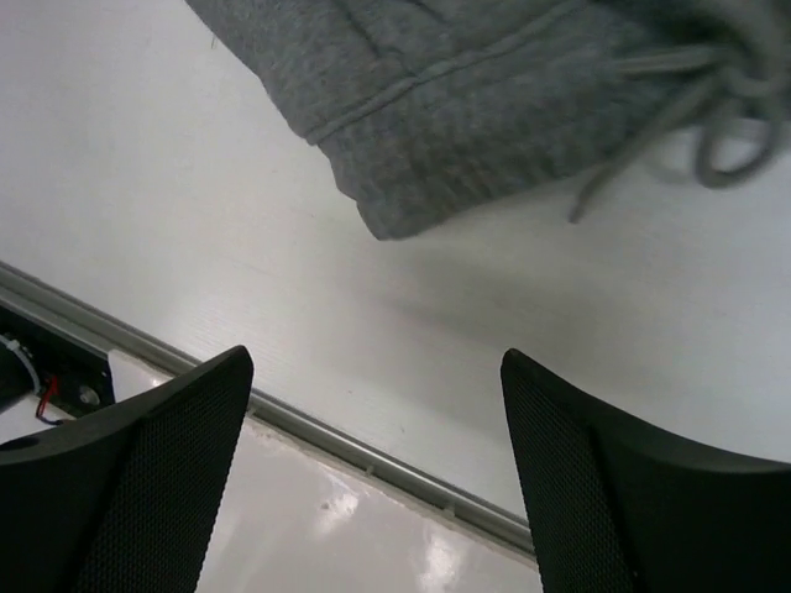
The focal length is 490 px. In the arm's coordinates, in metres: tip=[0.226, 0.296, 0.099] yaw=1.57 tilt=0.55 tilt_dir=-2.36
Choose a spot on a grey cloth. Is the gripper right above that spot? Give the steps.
Grey cloth: pixel (443, 108)
Spot straight below the gripper: (456, 257)
Offset right in the picture ≈ -0.001 m
Offset up in the picture ≈ 0.066 m
Picture right, in the arm's axes = (cos(yaw), sin(yaw)) = (cos(1.57), sin(1.57)) = (0.001, 1.000)
Picture up, in the arm's axes = (-sin(yaw), cos(yaw)) = (-1.000, 0.001)
Move = offset right * picture right + offset up * picture up = -0.001 * (0.001, 1.000) + 0.066 * (-1.000, 0.001) = (-0.066, -0.001) m
New position = tip + move = (0.226, 0.296) + (-0.066, -0.001) = (0.160, 0.295) m
Distance to move = sqrt((-0.066)^2 + (-0.001)^2) = 0.066 m
Lined up (within 0.02 m)? 0.066 >= 0.02, so no
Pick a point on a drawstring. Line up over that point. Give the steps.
Drawstring: pixel (739, 74)
Spot straight below the gripper: (456, 257)
Offset right in the picture ≈ 0.082 m
Offset up in the picture ≈ 0.079 m
Picture right, in the arm's axes = (cos(yaw), sin(yaw)) = (cos(1.57), sin(1.57)) = (0.001, 1.000)
Picture up, in the arm's axes = (-sin(yaw), cos(yaw)) = (-1.000, 0.001)
Move = offset right * picture right + offset up * picture up = 0.082 * (0.001, 1.000) + 0.079 * (-1.000, 0.001) = (-0.079, 0.082) m
New position = tip + move = (0.226, 0.296) + (-0.079, 0.082) = (0.147, 0.378) m
Distance to move = sqrt((-0.079)^2 + 0.082^2) = 0.114 m
Lined up before the move (within 0.02 m)? 0.114 >= 0.02, so no
